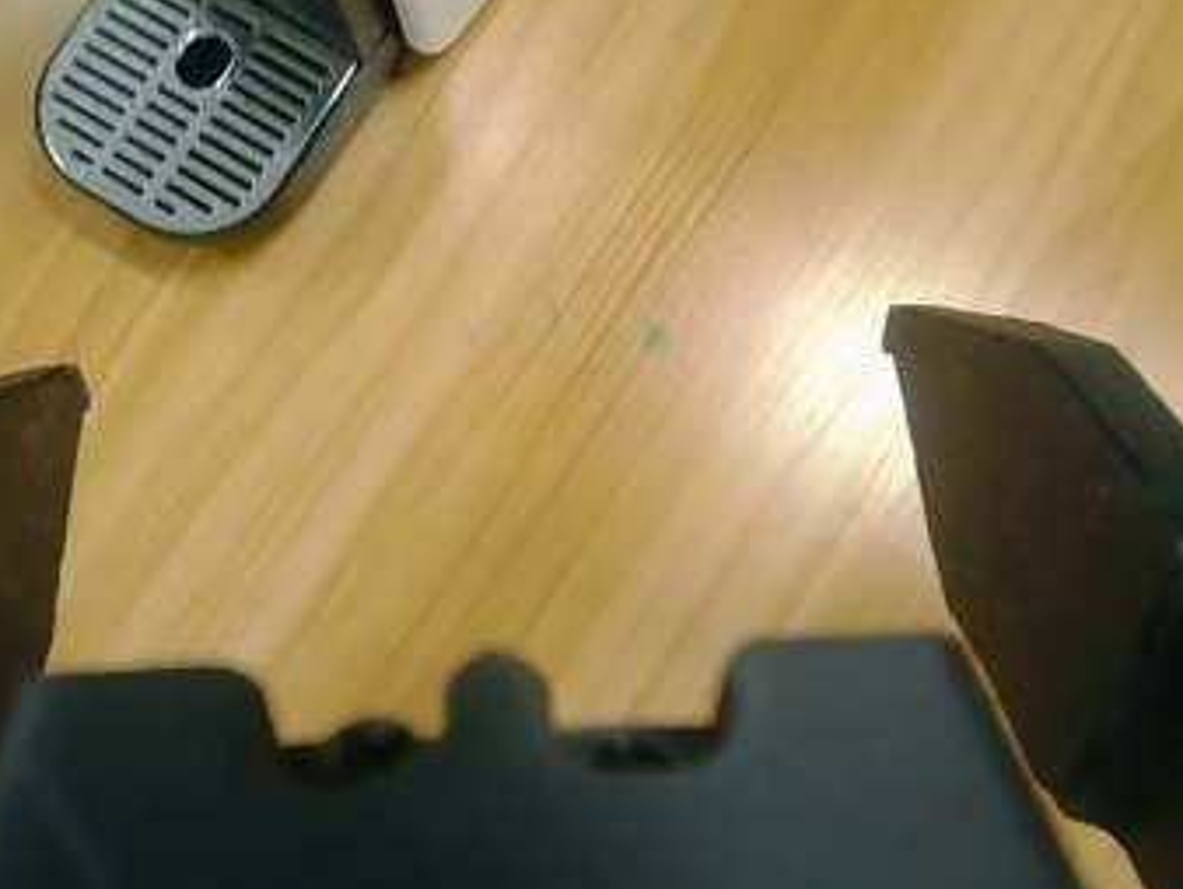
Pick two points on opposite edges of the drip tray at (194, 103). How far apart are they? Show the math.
True size ≈ 8.7 cm
Edge pixels: (74, 26), (310, 183)
Size in pixels = √((310 - 74)² + (183 - 26)²) = 283 px
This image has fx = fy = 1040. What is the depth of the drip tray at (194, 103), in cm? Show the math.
Distance = focal length · true size / size in pixels = 1040 · 8.7 / 283 = 32.0 cm
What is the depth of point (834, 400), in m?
0.308
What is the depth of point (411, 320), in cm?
32.1
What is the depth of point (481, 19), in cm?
33.5
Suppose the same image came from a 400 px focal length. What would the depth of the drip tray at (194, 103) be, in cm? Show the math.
Distance = focal length · true size / size in pixels = 400 · 8.7 / 283 = 12.3 cm
